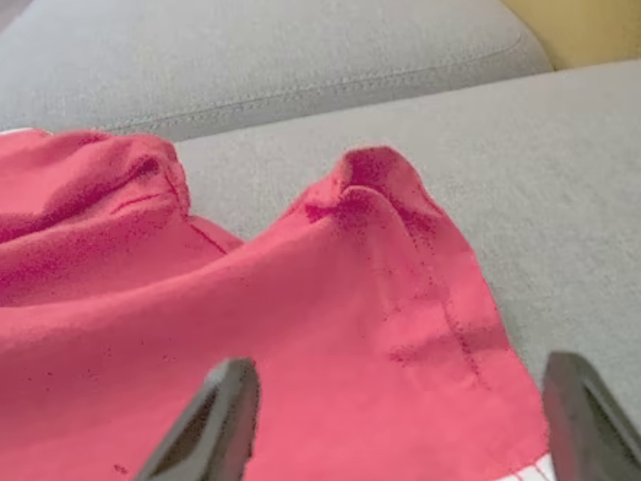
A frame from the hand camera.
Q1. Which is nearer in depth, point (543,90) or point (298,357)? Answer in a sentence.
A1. That's point (298,357).

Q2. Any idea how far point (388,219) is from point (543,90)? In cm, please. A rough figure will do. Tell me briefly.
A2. Roughly 22 centimeters in a straight line.

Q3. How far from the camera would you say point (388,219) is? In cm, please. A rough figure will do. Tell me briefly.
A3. Approximately 22 centimeters.

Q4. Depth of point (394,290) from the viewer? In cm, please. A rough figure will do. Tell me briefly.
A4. Somewhere near 22 centimeters.

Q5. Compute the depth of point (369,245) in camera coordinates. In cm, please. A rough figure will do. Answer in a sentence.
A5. That's 22 centimeters.

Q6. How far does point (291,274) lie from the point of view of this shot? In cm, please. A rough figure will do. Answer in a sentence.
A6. It's 21 centimeters away.

